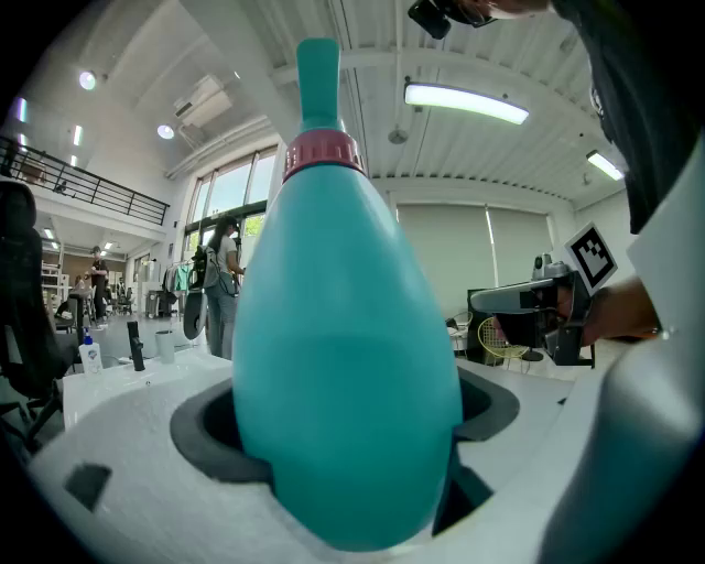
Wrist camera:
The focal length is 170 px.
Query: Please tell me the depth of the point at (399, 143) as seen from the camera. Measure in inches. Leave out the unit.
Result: 53.7
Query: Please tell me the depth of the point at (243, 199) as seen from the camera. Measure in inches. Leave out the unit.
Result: 131.7
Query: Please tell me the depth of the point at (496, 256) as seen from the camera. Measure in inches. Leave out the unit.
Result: 95.2
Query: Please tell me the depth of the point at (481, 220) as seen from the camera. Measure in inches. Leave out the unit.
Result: 96.8
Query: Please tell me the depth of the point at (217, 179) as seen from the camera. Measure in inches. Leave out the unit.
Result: 144.6
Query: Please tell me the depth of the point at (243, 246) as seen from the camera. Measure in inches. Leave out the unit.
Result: 132.0
